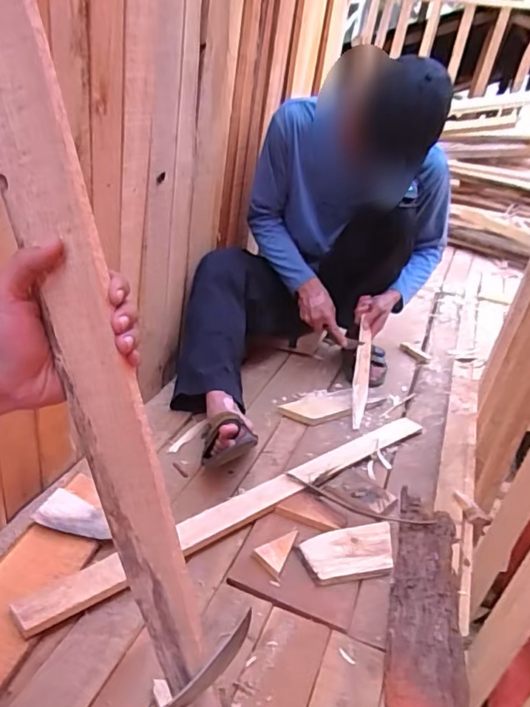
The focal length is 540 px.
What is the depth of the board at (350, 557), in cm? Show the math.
Endpoints: (303, 562), (391, 545)
Physical span ≈ 15.1 cm
Span in pixels = √((391 − 303)² + (562 − 545)²) = 90 px
Distance from the camera = focal length × physical span / span in pixels = 540 × 15.1 / 90 = 90.6 cm
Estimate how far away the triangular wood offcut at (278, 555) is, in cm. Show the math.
Endpoints: (296, 529), (273, 578)
Physical span ≈ 9.0 cm
Span in pixels = √((296 − 273)² + (578 − 529)²) = 54 px
Distance from the camera = focal length × physical span / span in pixels = 540 × 9.0 / 54 = 90.0 cm
